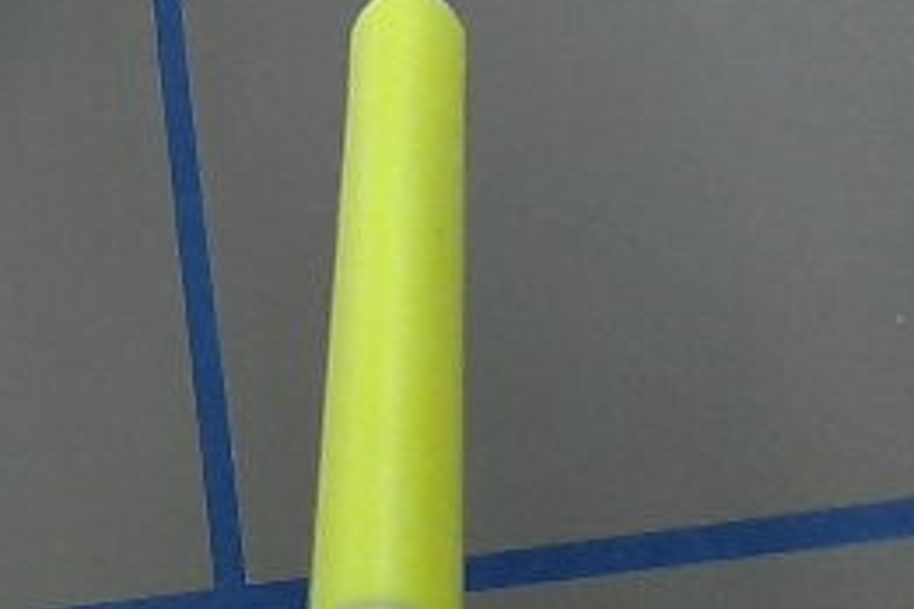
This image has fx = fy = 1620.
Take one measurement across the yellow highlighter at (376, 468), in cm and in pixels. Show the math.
Physical span: about 1.4 cm
Edges: (319, 468), (459, 469)
Span in pixels = sqrt((459 - 319)^2 + (469 - 468)^2) = 140 px
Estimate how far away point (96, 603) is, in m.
0.500
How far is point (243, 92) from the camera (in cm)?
54.4
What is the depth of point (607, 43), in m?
0.506
